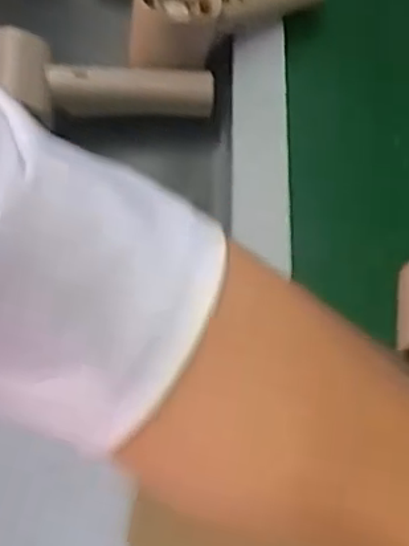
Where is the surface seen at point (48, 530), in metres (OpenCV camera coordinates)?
(-0.079, 0.131, 0.387)

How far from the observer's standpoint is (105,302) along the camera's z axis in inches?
7.58

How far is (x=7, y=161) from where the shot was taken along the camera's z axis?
0.636 feet

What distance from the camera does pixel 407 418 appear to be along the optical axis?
8.57 inches

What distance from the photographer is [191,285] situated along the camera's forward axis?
7.99 inches

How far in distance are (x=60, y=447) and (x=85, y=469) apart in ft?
0.061

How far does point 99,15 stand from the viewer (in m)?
0.646

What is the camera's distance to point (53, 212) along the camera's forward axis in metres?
0.193

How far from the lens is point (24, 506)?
0.393 metres

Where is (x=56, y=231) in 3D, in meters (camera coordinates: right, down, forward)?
(-0.037, -0.011, 0.192)

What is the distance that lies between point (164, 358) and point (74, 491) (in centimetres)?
22.5

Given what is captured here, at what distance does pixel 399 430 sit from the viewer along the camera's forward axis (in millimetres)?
216

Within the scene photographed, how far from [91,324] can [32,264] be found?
0.068 ft

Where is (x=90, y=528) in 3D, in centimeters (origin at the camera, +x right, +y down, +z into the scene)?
(-5.7, 12.9, 38.5)

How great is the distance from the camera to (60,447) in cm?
40.0
